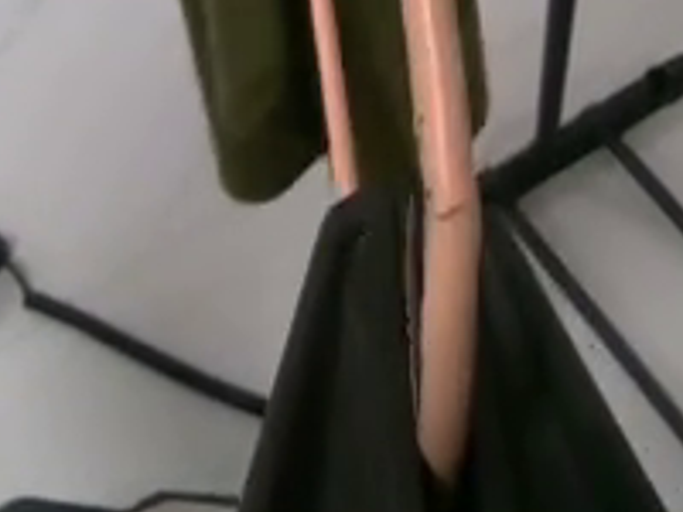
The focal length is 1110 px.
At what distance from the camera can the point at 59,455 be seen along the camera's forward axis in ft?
3.713

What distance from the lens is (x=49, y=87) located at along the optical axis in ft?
4.318

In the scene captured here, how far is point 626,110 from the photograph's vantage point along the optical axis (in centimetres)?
123.2

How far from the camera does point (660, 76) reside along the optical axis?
4.043ft

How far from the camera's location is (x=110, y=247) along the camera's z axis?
1.224m

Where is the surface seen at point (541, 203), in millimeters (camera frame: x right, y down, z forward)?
(218, -58, 1224)

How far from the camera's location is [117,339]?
3.851 ft

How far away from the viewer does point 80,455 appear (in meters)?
1.131

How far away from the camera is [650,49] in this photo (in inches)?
50.83

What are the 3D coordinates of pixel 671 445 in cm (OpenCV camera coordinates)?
(32.6, 18.8, 110.7)

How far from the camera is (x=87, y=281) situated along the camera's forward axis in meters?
1.209

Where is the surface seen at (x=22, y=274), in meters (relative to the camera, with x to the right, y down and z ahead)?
(-0.353, 0.021, 1.215)
